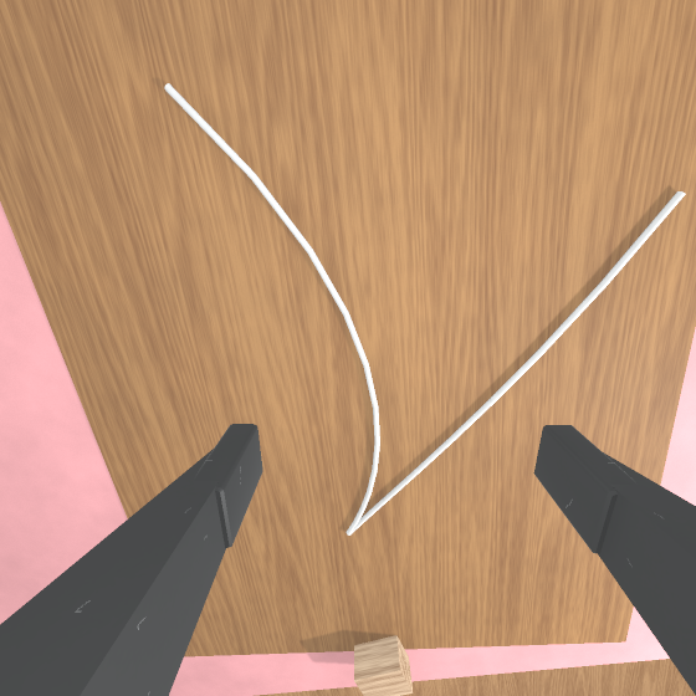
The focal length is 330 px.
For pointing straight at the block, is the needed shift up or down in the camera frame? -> down
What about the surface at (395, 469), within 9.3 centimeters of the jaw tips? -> nope
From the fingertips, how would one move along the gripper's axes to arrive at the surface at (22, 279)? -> left by 21.0 centimeters / up by 2.8 centimeters / forward by 12.0 centimeters
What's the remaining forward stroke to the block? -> 9.7 centimeters
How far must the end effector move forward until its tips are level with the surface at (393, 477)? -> 11.8 centimeters
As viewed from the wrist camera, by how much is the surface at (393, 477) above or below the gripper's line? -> down by 10.8 centimeters
